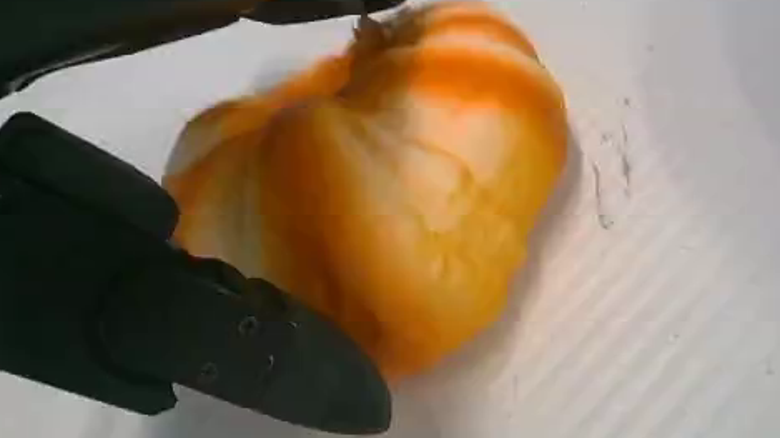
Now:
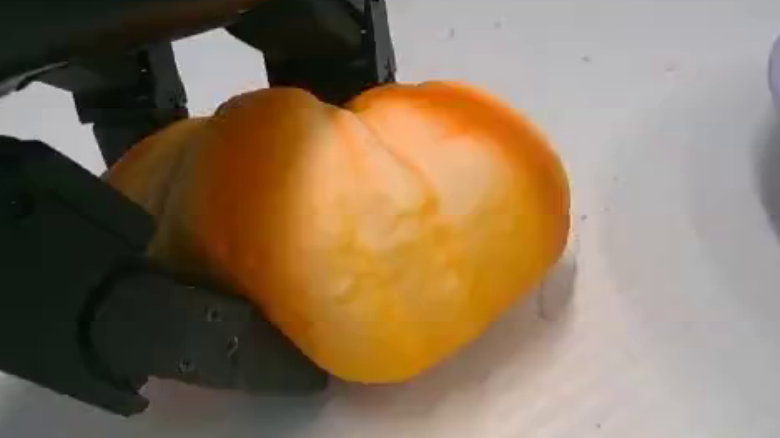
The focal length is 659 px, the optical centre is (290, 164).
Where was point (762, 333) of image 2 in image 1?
out of view
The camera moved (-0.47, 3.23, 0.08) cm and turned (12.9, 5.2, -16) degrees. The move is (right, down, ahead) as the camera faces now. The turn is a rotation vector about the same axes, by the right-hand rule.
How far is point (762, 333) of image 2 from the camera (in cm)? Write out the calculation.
Same point in image 1: out of view, so can't triangulate
Estimated depth ≈ 14.0 cm
